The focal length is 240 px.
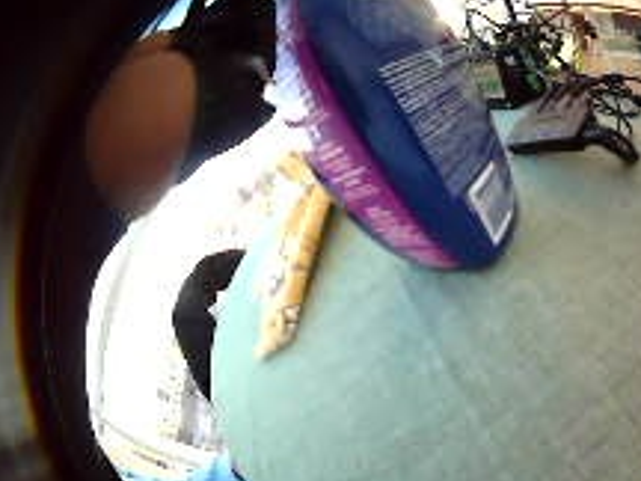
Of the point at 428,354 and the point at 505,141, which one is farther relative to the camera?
the point at 505,141

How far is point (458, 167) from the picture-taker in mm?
90

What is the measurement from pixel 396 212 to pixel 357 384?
10.7 centimetres

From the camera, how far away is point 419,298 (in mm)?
134

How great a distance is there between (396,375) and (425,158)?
0.369 ft

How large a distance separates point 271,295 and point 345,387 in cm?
16.5

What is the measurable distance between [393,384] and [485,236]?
0.096 metres

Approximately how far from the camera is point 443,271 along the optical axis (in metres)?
0.131

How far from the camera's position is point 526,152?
0.134m

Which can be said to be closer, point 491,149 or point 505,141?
point 491,149

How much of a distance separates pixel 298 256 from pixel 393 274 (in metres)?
0.126

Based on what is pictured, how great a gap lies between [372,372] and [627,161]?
225 mm

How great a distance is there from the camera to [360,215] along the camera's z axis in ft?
0.399

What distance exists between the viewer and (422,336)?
0.118 metres

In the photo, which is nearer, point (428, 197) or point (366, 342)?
point (428, 197)

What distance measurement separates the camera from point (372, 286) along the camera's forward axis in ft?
0.569

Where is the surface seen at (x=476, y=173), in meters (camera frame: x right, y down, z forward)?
(0.067, -0.034, 0.093)

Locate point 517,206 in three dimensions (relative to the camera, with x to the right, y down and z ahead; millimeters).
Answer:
(112, -26, 110)

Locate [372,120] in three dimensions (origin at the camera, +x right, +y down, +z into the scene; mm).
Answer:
(15, -45, 85)

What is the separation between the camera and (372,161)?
9.4cm

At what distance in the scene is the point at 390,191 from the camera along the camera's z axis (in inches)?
3.92
